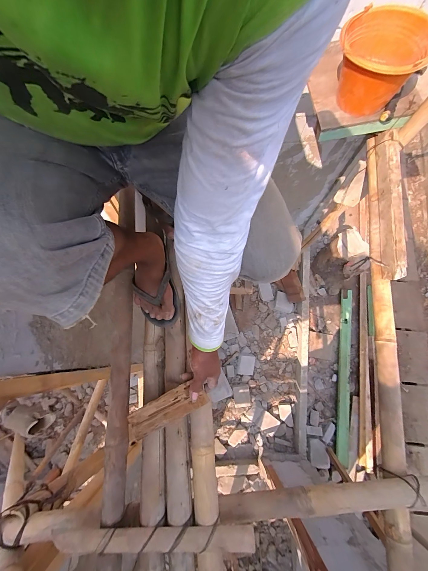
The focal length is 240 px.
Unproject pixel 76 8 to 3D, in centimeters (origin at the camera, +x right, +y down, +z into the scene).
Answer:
(-7.9, -15.9, 13.9)

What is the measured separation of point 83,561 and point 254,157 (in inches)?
50.01

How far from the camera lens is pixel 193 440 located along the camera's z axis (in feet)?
1.86

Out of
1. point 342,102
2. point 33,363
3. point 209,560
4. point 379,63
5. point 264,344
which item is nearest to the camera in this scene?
point 209,560

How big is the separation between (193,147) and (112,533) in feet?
2.42

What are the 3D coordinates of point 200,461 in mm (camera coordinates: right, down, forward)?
(-31, 401, 550)

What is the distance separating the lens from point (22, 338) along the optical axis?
60.1cm

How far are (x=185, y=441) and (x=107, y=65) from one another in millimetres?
653

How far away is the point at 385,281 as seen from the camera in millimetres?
770

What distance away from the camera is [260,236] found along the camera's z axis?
0.37 metres

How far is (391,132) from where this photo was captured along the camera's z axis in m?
0.87

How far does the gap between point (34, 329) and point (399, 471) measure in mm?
1042

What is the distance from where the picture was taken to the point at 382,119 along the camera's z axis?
82.6 cm

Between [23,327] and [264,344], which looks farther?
[264,344]

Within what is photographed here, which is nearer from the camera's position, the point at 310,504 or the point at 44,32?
the point at 44,32

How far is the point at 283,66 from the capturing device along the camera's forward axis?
6.35 inches

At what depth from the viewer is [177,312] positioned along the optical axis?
2.083 ft

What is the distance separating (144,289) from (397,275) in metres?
0.74

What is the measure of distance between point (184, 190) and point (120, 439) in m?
0.60

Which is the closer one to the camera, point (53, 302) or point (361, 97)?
point (53, 302)

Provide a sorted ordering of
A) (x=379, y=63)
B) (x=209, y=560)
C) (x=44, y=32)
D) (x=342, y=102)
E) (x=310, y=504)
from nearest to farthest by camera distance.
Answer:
(x=44, y=32) → (x=209, y=560) → (x=310, y=504) → (x=379, y=63) → (x=342, y=102)

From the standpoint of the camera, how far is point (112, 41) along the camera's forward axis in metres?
0.15

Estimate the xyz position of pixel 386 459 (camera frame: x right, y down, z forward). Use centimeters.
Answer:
(47.5, 47.9, 66.4)
